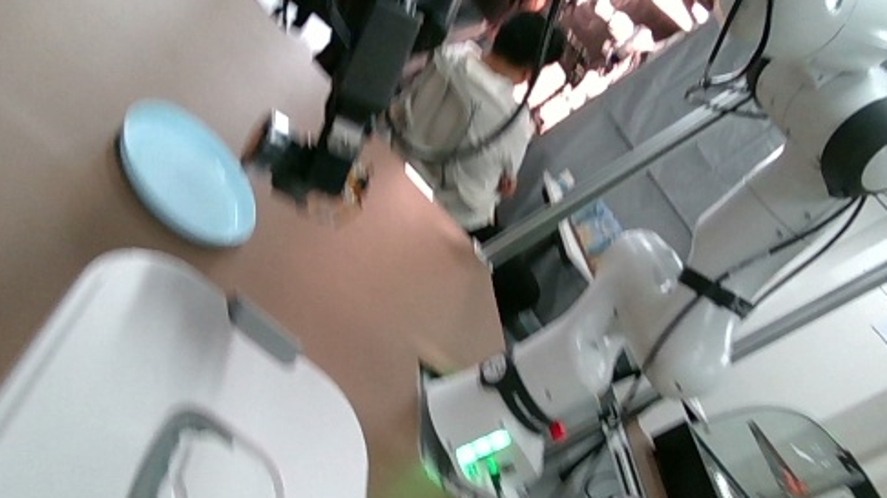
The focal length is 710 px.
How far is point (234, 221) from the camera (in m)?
0.832
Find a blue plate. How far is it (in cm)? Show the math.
Position in the image: (183, 170)
Edges: (127, 117), (247, 237)
Size in pixels = sqrt((247 - 127)^2 + (237 - 117)^2) = 170 px
Real size: about 18.4 cm
Distance = focal length * real size / size in pixels = 710 * 18.4 / 170 = 76.8 cm
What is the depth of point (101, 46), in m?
0.823
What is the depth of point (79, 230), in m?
0.635
